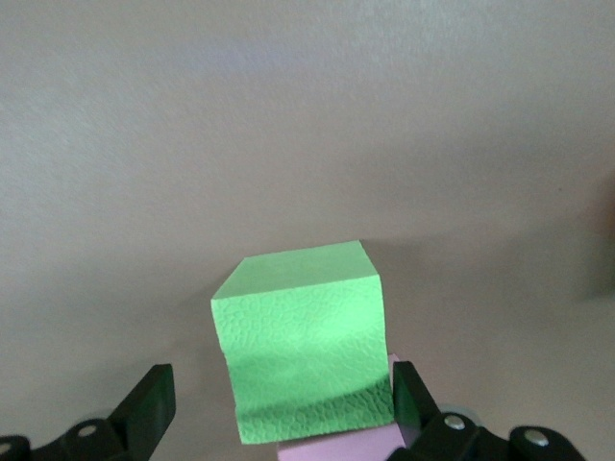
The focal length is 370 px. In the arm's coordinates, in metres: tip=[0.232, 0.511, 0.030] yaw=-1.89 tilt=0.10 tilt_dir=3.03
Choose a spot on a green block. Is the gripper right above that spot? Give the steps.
Green block: pixel (305, 342)
Going straight down, the gripper lands at: (285, 367)
Error right in the image ≈ 0.009 m
Error up in the image ≈ 0.028 m
Image right, in the arm's axes = (cos(yaw), sin(yaw)) = (cos(-1.89), sin(-1.89)) = (-0.314, -0.949)
Image up, in the arm's axes = (-sin(yaw), cos(yaw)) = (0.949, -0.314)
Move = error right × image right + error up × image up = 0.009 × (-0.314, -0.949) + 0.028 × (0.949, -0.314) = (0.024, -0.017) m
New position = tip + move = (0.232, 0.511) + (0.024, -0.017) = (0.256, 0.494) m
Distance to move = √(0.024² + (-0.017)²) = 0.029 m
Lined up (within 0.02 m)? 0.029 ≥ 0.02, so no
